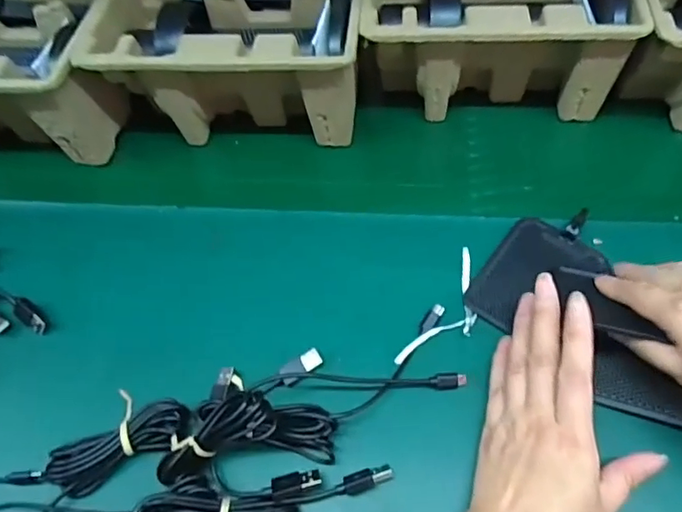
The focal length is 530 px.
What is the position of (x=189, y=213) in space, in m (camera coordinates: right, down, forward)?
(-0.128, -0.037, 0.456)

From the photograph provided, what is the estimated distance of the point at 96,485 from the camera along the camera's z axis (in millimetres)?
352

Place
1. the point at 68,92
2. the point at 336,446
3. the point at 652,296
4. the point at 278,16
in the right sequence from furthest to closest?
the point at 278,16
the point at 68,92
the point at 336,446
the point at 652,296

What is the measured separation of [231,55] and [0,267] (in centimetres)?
25.6

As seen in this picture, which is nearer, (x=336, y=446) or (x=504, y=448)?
(x=504, y=448)

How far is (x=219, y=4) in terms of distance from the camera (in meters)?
0.474

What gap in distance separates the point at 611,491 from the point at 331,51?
0.365 m

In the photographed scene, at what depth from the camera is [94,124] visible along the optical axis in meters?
0.484

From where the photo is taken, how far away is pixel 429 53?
1.426 ft

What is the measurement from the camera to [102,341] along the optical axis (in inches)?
16.62

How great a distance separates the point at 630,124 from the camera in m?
0.476

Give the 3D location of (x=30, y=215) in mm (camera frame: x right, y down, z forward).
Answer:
(-256, -34, 453)

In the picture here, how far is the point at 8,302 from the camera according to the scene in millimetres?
425

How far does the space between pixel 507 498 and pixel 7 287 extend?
398 mm

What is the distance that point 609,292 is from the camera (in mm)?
348

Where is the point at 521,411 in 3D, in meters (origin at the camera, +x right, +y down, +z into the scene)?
(0.109, 0.093, 0.313)

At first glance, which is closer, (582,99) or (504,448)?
(504,448)

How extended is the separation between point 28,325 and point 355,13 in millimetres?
350

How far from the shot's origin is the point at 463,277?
1.318 ft

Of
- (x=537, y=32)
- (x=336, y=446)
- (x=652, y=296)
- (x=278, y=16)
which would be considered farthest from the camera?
(x=278, y=16)

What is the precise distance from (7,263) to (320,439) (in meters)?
0.303

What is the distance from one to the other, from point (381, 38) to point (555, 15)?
0.138m

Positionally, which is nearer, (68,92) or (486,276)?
(486,276)
